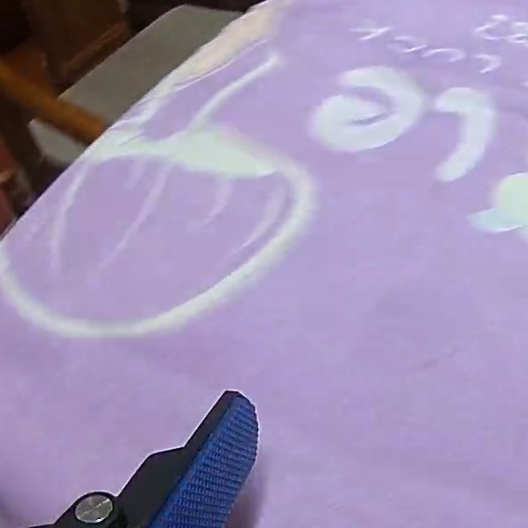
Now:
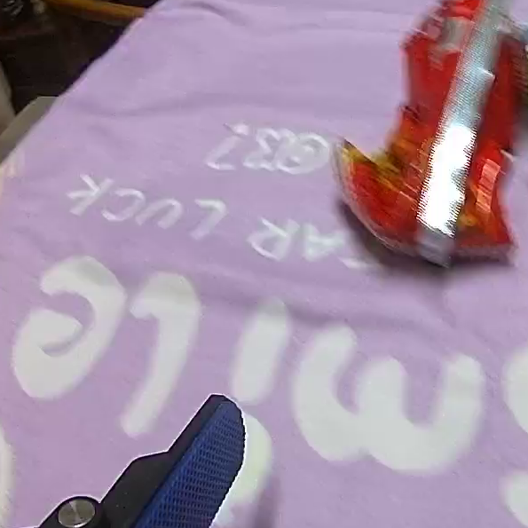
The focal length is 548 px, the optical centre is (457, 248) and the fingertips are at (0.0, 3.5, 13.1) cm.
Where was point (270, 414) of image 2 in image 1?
out of view
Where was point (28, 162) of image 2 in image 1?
[303, 1]
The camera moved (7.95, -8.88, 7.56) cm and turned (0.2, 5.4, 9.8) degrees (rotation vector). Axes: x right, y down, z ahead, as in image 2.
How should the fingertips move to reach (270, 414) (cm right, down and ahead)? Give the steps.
Same point in image 1: out of view, so can't triangulate
Depth ≈ 16.5 cm
Right of the camera ≈ -6.1 cm
Down from the camera ≈ 5.4 cm
From the fingertips = (right, down, depth) − fingertips = (-6.1, 5.4, 16.5) − (0.0, 3.5, 13.1) = (-6.1, 1.9, 3.4) cm
Between the fingers? no
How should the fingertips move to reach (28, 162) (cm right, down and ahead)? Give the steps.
Same point in image 1: (303, 1)
Lens distortion: too large to triangulate
Depth ≈ 23.1 cm
Right of the camera ≈ -23.6 cm
Down from the camera ≈ -4.7 cm
From the fingertips = (right, down, depth) − fingertips = (-23.6, -4.7, 23.1) − (0.0, 3.5, 13.1) = (-23.6, -8.2, 10.0) cm
Between the fingers? no
